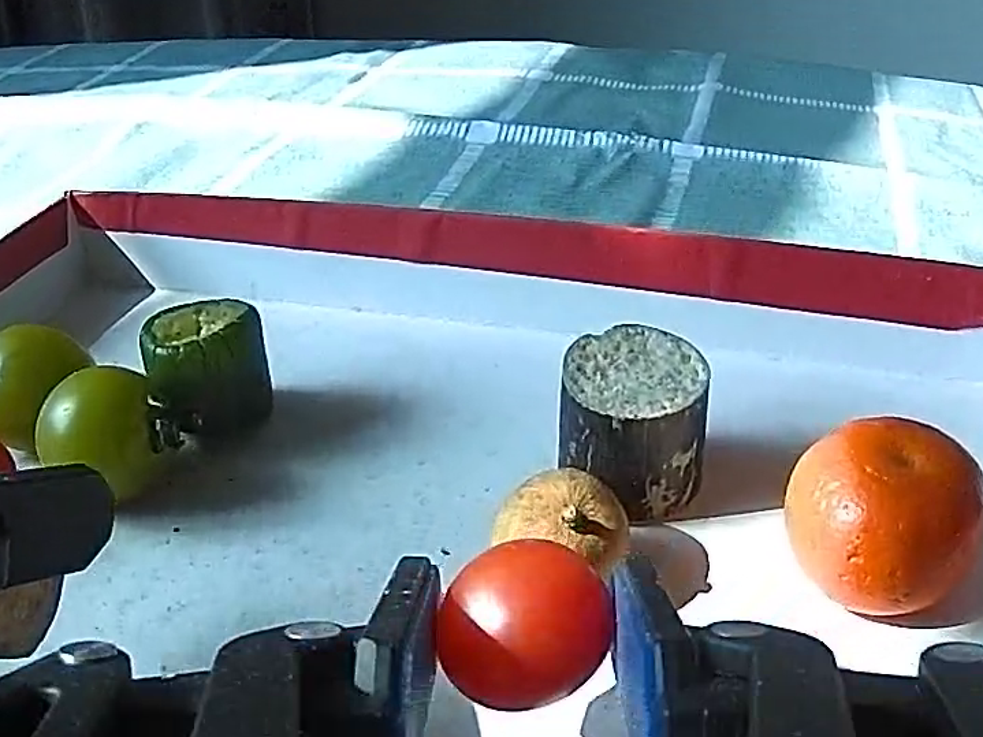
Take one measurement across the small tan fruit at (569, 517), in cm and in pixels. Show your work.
True size ≈ 2.6 cm
Opposite edges: (505, 499), (629, 534)
Apparent size = √((629 − 505)² + (534 − 499)²) = 129 px
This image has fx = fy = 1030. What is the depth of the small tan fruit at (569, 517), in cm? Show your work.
Distance from the camera = focal length × true size ÷ apparent size = 1030 × 2.6 ÷ 129 = 20.8 cm
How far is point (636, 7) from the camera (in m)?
1.111
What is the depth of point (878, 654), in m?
0.196
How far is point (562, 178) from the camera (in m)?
0.407
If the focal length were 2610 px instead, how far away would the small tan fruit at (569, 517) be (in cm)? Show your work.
Distance from the camera = focal length × true size ÷ apparent size = 2610 × 2.6 ÷ 129 = 52.6 cm
